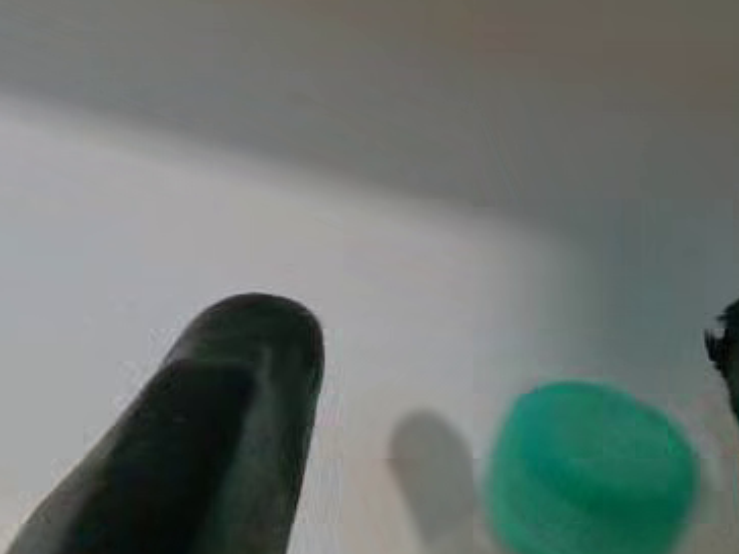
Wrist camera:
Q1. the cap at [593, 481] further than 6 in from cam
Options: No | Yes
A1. No

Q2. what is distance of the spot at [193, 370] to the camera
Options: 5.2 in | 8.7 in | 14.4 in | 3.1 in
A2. 3.1 in

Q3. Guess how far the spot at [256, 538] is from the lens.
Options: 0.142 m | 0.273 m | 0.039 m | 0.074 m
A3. 0.074 m

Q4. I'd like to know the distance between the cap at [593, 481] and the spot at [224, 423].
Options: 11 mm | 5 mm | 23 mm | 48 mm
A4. 48 mm

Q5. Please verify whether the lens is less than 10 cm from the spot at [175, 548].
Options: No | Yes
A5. Yes

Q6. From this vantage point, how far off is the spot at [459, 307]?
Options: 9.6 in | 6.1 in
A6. 6.1 in

